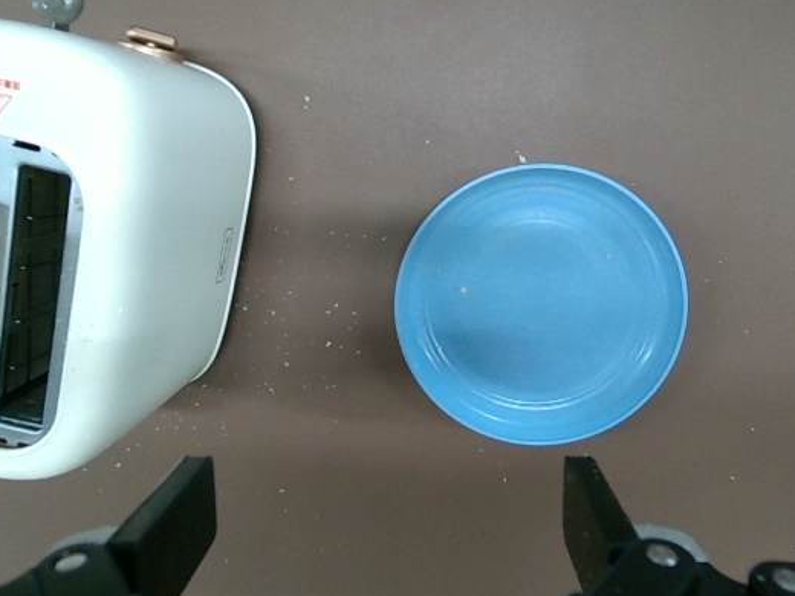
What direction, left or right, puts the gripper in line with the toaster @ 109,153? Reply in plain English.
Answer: Compared with the jaws, the toaster @ 109,153 is off to the left.
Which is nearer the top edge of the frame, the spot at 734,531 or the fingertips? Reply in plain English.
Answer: The fingertips are closer to the top edge than the spot at 734,531.
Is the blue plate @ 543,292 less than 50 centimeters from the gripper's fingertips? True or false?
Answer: True.
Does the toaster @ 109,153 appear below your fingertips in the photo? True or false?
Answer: False.
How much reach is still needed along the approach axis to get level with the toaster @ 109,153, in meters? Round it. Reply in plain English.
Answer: The approach-axis offset between the TCP and the toaster @ 109,153 is 0.11 meters.
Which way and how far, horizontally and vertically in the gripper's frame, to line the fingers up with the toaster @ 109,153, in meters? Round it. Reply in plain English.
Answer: To line the gripper up with the toaster @ 109,153 in its own frame, it should move 0.13 meters left and 0.09 meters up.
